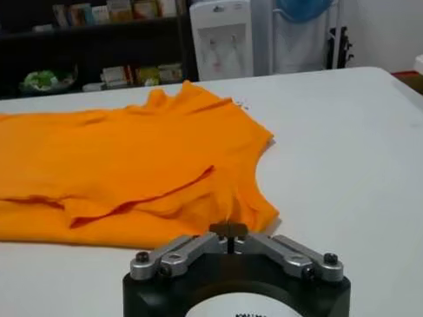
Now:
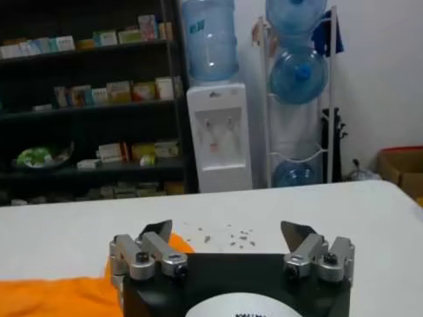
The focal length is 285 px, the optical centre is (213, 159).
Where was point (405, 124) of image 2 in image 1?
[414, 46]
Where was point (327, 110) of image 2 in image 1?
[333, 29]
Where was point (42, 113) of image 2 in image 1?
[43, 33]
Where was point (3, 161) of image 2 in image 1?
[10, 85]
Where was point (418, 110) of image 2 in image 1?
out of view
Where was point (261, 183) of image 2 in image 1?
hidden
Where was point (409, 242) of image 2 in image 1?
[382, 103]
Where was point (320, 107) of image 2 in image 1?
[327, 27]
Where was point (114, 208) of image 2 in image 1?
[124, 94]
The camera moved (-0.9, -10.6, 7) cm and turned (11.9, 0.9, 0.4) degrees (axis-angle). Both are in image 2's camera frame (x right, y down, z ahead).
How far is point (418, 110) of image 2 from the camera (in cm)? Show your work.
Same point in image 1: out of view, so can't triangulate
Depth: about 173.3 cm
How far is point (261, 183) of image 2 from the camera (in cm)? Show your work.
Same point in image 1: hidden, so can't triangulate
Depth: about 199.3 cm
